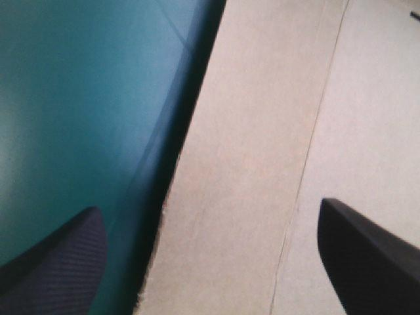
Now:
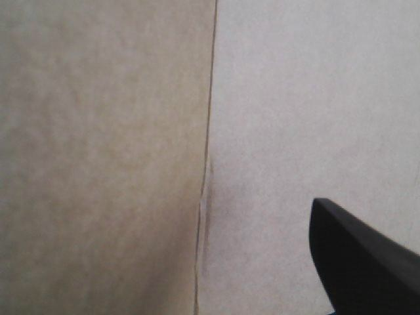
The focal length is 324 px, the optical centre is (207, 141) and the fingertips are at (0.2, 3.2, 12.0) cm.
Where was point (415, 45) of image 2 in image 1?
out of view
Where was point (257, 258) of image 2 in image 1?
[320, 288]
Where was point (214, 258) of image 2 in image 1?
[290, 274]
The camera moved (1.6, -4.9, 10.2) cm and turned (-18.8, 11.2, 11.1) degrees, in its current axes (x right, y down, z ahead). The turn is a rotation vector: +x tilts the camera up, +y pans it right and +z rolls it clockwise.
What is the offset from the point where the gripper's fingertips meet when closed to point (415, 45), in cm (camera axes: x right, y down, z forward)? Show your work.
Same point in image 1: out of view, so can't triangulate
Depth ~ 19.6 cm
Right of the camera ~ 12.4 cm
Down from the camera ~ -5.7 cm
From the fingertips = (right, down, depth) - fingertips = (12.4, -5.7, 19.6) - (0.2, 3.2, 12.0) = (12.2, -8.9, 7.6) cm
Would the fingertips close on that exact spot? no
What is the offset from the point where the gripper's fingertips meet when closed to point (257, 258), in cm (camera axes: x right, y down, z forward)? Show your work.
Same point in image 1: (320, 288)
Lens distortion: small
With the camera's turn undone = (320, 288) rotated by (18.8, -11.2, -11.1) degrees = (260, 154)
Parallax in y = 154 - 258 = -104 px
Pixels from centre = 154 - 141 = 13 px
Depth = (focal length * move down - pixels from centre * move ahead) / parallax = (324 * (-4.9) - 13 * 10.2) / (-104) = (-1587.6 - 132.6) / (-104) = -1720.2 / (-104) = 16.5 cm
Right of the camera = (x - centre x) * depth / focal length = (257 - 207) * 16.5 / 324 = 2.5 cm
Down from the camera = (y - centre y) * depth / focal length = (258 - 141) * 16.5 / 324 = 6.0 cm
From the fingertips = (right, down, depth) - fingertips = (2.5, 6.0, 16.5) - (0.2, 3.2, 12.0) = (2.3, 2.8, 4.5) cm
Would the fingertips close on that exact spot? no
